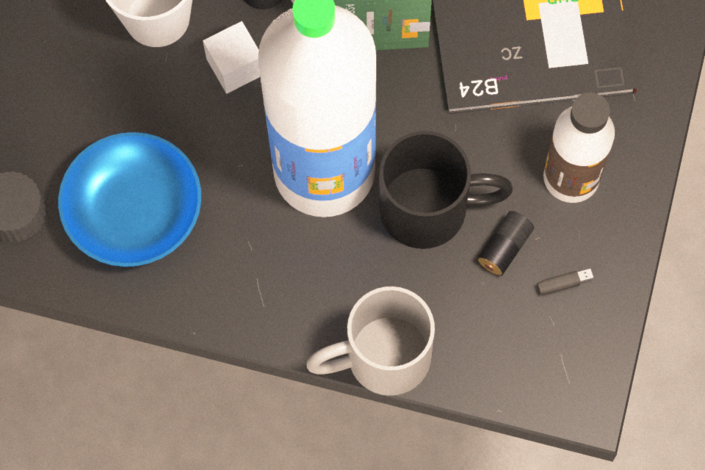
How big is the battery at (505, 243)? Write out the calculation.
Physical size ~ 5.5 cm
Edges: (487, 270), (524, 216)
Apparent size = sqrt((524 - 487)**2 + (270 - 216)**2) = 65 px
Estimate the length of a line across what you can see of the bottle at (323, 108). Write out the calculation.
Physical size ~ 8.6 cm
Edges: (264, 108), (375, 108)
Apparent size = 375 - 264 = 111 px
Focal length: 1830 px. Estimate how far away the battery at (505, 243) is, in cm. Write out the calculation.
Depth = focal length * physical size / apparent size = 1830 * 5.5 / 65 = 154.8 cm
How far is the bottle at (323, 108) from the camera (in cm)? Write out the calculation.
Depth = focal length * physical size / apparent size = 1830 * 8.6 / 111 = 141.8 cm
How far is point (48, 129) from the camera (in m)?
1.602
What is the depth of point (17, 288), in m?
1.555
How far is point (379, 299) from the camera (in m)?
1.485
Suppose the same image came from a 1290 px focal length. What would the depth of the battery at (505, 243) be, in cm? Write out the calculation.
Depth = focal length * physical size / apparent size = 1290 * 5.5 / 65 = 109.2 cm
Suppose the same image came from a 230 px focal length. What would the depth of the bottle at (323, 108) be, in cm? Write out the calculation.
Depth = focal length * physical size / apparent size = 230 * 8.6 / 111 = 17.8 cm
